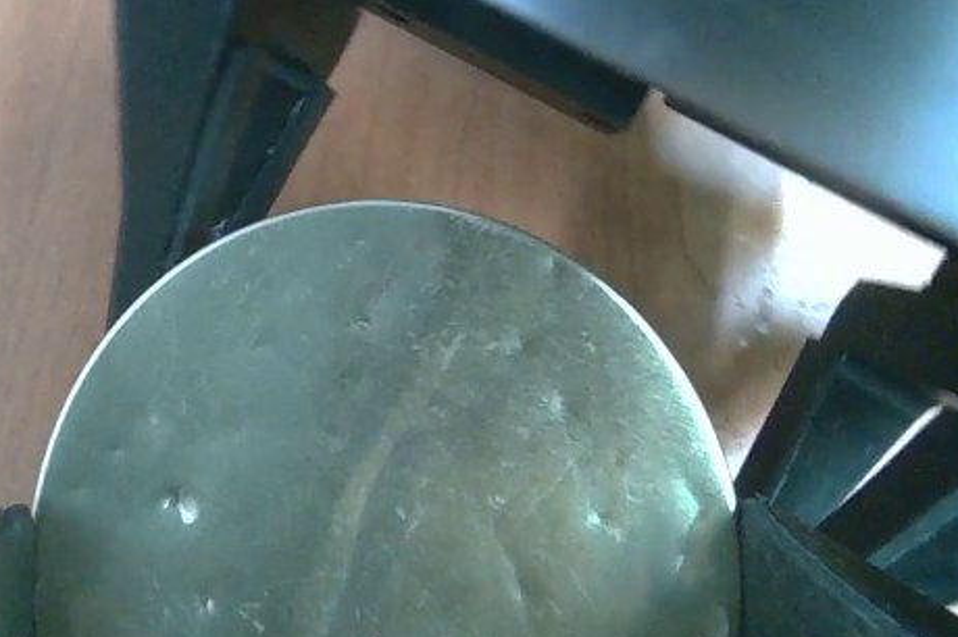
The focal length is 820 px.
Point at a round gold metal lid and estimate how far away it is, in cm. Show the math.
Pixel: (384, 502)
Endpoints: (40, 482), (727, 482)
Apparent span = 727 - 40 = 687 px
Physical span: about 7.9 cm
Distance from the camera = focal length * physical span / apparent span = 820 * 7.9 / 687 = 9.4 cm
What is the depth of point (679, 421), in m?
0.092
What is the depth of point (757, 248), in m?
0.164
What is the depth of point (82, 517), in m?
0.095
